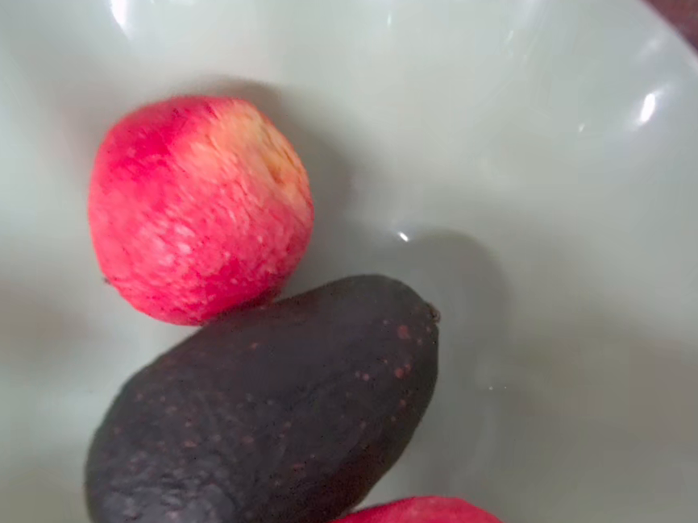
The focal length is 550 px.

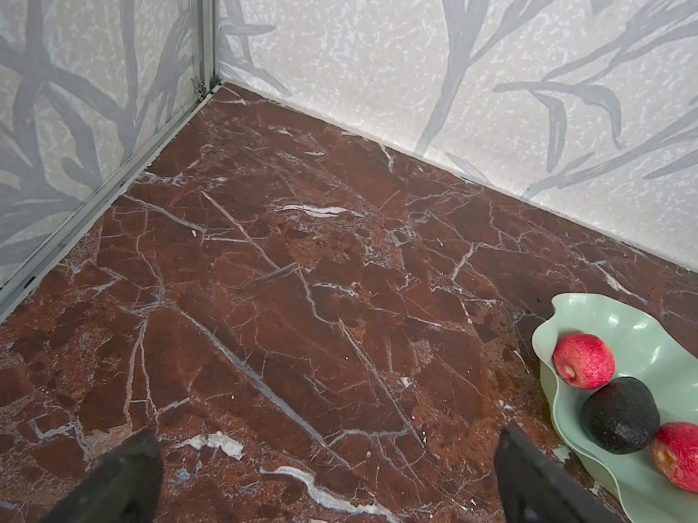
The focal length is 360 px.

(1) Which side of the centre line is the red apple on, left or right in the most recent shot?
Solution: right
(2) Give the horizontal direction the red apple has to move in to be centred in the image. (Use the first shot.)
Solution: right
